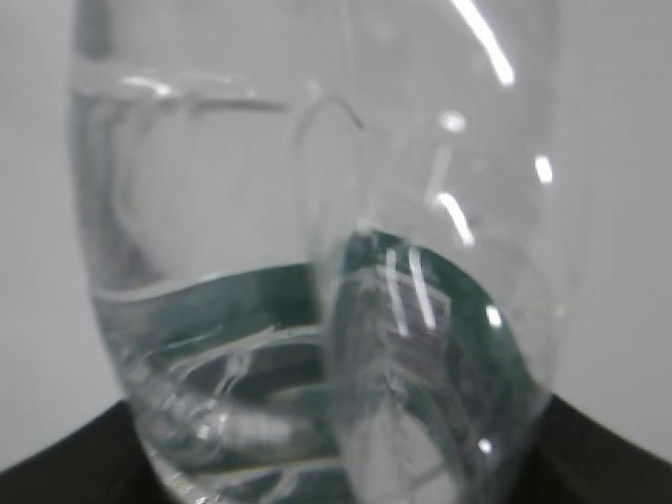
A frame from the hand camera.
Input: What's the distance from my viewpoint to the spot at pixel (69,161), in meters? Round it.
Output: Maybe 0.32 m.
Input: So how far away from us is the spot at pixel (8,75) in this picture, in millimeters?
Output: Its depth is about 277 mm.
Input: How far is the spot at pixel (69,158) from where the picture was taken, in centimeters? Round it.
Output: It's about 32 cm away.
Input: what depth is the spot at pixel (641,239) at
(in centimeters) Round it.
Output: Looks like 31 cm.
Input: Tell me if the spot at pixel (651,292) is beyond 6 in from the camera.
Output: Yes.
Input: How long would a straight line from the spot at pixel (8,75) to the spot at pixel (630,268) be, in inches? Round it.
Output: My estimate is 14 in.
